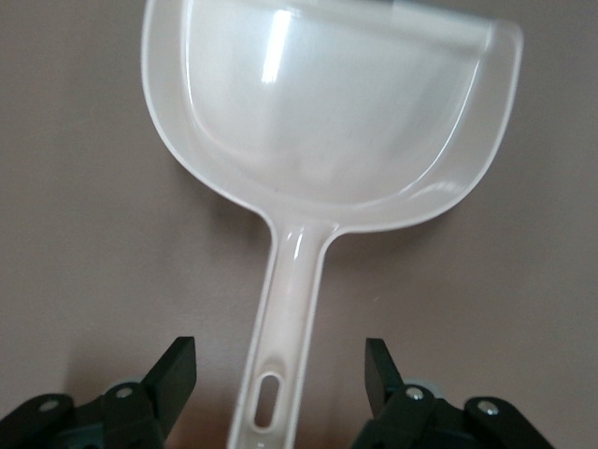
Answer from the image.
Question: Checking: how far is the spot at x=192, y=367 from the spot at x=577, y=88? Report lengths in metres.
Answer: Roughly 0.320 m in a straight line.

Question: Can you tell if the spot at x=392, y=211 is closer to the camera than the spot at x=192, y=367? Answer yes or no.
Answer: no

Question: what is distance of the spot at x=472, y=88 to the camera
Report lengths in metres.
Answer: It's about 0.257 m away.

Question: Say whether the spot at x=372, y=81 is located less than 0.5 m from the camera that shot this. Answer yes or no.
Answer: yes

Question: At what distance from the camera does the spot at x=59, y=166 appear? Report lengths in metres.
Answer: It's roughly 0.250 m from the lens.

